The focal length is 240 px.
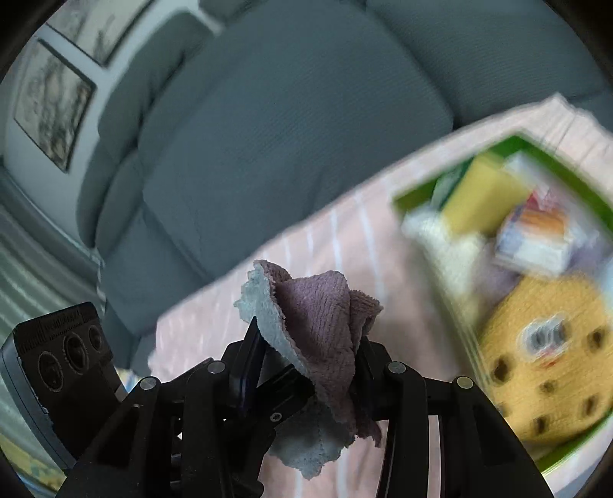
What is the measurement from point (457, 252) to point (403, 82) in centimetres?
32.5

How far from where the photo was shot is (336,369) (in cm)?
8.0

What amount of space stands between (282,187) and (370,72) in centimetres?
25.6

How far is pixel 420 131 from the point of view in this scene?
1.051 feet

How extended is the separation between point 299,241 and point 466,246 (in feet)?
1.070

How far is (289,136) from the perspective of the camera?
1.140 feet

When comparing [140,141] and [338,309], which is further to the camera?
[140,141]

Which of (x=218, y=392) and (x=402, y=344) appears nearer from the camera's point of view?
(x=218, y=392)

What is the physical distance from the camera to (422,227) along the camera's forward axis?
6.00 inches

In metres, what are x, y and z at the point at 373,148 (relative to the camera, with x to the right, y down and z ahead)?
(0.115, -0.187, 0.345)

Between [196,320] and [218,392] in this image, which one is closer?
[218,392]

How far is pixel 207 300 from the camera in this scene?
58.9 centimetres

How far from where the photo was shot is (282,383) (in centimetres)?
7.8

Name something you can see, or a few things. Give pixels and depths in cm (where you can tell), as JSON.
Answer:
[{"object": "green box", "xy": [536, 149]}, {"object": "yellow sponge", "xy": [487, 195], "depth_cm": 11.5}, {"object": "blanket", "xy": [326, 238], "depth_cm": 39.0}, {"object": "cookie-shaped plush", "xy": [544, 364]}, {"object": "cloth", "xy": [318, 307], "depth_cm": 9.5}]

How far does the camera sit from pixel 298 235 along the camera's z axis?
450 mm

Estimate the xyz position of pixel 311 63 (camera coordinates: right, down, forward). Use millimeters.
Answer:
(13, -317, 280)

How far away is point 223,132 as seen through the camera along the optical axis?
367 millimetres

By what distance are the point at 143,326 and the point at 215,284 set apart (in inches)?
18.60
